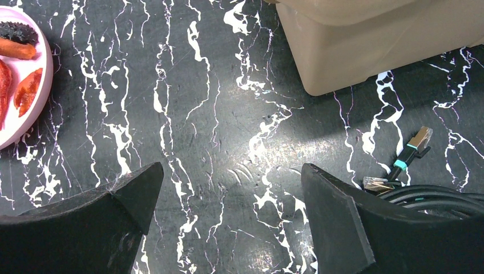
Compared with the spot now at the image centre, does the tan toolbox at [355, 38] slip out of the picture earlier or later when the camera turns left? Format: JSON -> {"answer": "earlier"}
In the picture, is moving to the tan toolbox at [355, 38] from the centre a move away from or towards the left edge? Format: JSON -> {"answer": "away from"}
